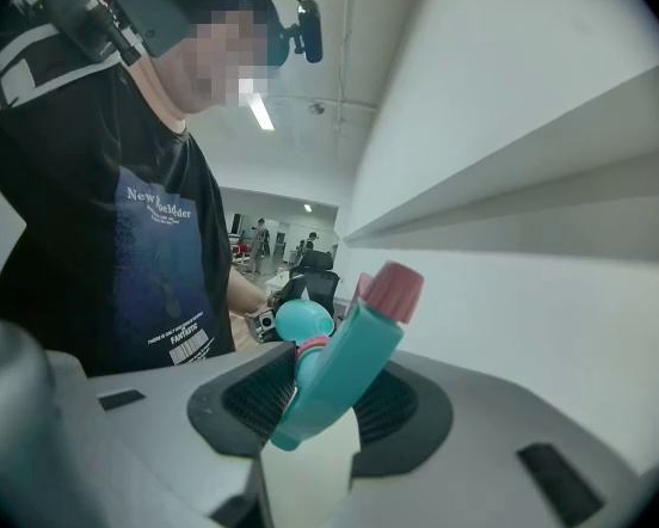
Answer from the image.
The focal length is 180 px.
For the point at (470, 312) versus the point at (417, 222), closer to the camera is the point at (470, 312).
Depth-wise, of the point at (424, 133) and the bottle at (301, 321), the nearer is the bottle at (301, 321).
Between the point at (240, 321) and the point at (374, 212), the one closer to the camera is the point at (374, 212).
